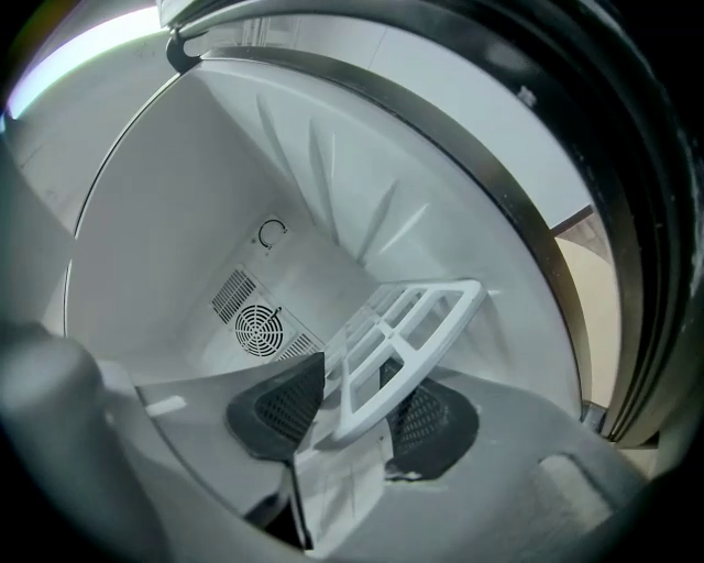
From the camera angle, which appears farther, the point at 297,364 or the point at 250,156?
the point at 250,156

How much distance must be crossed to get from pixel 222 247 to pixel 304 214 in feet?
0.451

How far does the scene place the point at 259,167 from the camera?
16.7 cm

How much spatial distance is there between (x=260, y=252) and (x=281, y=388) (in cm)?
22.2

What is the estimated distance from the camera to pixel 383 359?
0.303ft

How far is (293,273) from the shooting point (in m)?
0.236

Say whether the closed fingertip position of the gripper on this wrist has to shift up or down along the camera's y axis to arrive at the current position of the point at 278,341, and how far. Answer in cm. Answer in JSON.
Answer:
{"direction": "down", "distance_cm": 4.5}

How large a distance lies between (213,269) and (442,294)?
1.014ft

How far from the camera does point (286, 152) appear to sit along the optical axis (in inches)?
3.21

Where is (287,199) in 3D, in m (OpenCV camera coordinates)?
(-0.098, -0.117, 0.232)

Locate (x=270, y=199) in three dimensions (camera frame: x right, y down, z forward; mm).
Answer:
(-125, -117, 226)

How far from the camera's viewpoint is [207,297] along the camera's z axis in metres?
0.228

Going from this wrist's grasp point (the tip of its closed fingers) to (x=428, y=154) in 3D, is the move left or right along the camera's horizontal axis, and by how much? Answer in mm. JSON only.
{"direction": "right", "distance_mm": 26}

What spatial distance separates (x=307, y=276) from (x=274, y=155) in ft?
0.536

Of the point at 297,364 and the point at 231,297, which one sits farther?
the point at 231,297

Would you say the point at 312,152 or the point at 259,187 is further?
the point at 259,187

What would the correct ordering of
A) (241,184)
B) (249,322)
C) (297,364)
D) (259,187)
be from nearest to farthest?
(297,364) → (241,184) → (259,187) → (249,322)

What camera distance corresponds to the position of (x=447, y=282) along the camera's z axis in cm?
9.1

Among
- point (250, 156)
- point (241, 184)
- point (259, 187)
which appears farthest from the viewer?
point (259, 187)

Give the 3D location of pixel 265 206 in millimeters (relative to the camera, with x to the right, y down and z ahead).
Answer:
(-133, -108, 229)

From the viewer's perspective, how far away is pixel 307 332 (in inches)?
9.16

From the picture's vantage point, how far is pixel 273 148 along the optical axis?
0.292 feet

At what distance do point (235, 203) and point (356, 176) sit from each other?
0.204 metres

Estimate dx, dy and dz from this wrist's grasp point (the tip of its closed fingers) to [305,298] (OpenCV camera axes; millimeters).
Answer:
(-61, -21, 128)

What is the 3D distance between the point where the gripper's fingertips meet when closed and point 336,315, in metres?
0.129

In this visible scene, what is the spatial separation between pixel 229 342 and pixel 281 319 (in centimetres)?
10.6

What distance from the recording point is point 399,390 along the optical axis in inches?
2.48
